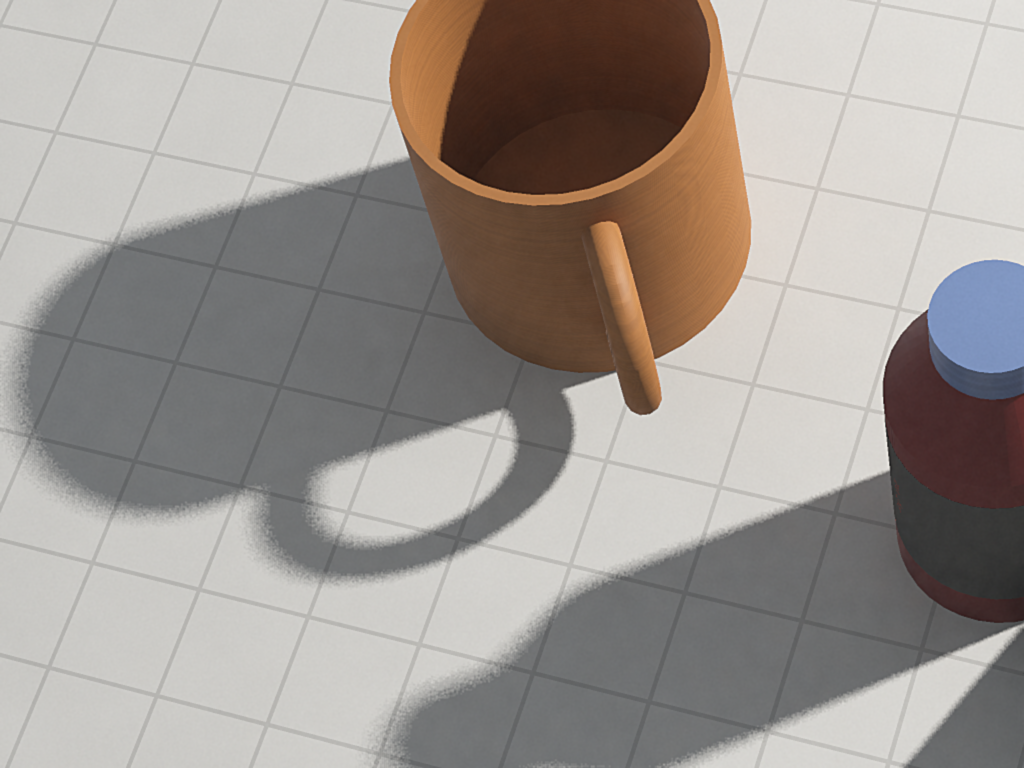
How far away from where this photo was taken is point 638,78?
0.889 metres

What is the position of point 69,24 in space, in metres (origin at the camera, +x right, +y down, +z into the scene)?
(-0.133, -0.108, 0.956)

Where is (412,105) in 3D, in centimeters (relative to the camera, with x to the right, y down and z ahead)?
(-2.6, -7.3, 83.6)

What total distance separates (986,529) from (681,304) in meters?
0.123

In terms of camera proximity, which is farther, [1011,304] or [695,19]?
[695,19]

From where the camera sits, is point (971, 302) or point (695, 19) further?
point (695, 19)

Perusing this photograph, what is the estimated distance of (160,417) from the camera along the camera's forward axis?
88.6cm

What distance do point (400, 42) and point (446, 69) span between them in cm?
3.4

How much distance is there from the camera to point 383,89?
92.7 centimetres

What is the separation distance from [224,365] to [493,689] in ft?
0.421

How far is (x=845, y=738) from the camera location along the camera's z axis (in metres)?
0.810

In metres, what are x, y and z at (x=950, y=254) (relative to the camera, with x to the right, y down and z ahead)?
(0.120, -0.036, 0.873)

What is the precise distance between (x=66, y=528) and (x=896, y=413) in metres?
0.245

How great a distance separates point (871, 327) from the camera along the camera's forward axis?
0.866m

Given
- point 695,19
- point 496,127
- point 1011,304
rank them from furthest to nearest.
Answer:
1. point 496,127
2. point 695,19
3. point 1011,304

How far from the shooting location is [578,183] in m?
0.897

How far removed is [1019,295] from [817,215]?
15.6 centimetres

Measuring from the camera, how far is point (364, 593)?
851 mm

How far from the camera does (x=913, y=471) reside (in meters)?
0.765

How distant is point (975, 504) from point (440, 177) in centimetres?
15.9

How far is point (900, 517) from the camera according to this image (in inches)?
31.67

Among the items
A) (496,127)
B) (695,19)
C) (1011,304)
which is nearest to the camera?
(1011,304)

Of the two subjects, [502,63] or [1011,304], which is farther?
[502,63]
